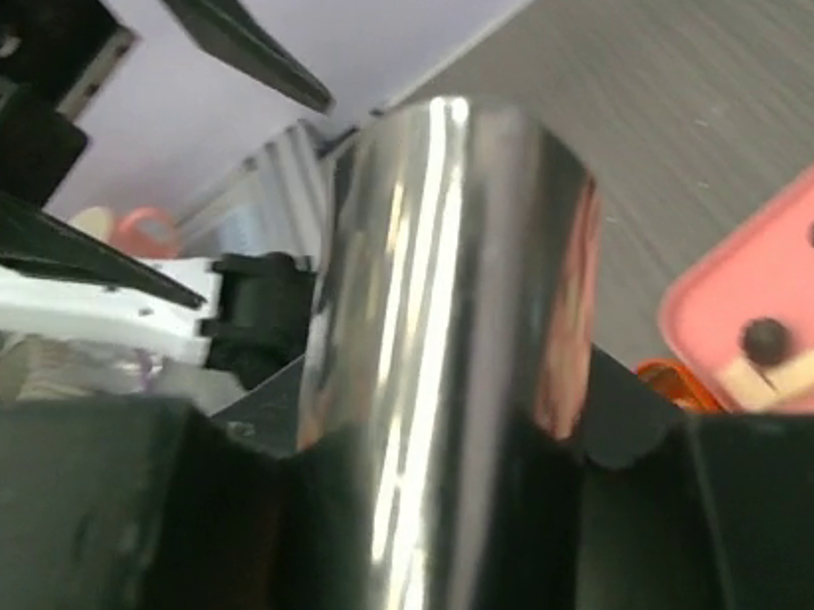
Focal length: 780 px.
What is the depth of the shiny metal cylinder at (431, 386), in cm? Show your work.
Real span ≈ 2.8 cm
Endpoints: (303, 378), (585, 397)
Span in pixels = √((585 − 303)² + (397 − 378)²) = 283 px
Distance from the camera = focal length × real span / span in pixels = 780 × 2.8 / 283 = 7.7 cm
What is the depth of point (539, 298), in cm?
7.4
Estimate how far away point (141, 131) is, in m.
0.79
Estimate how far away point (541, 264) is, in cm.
7.5
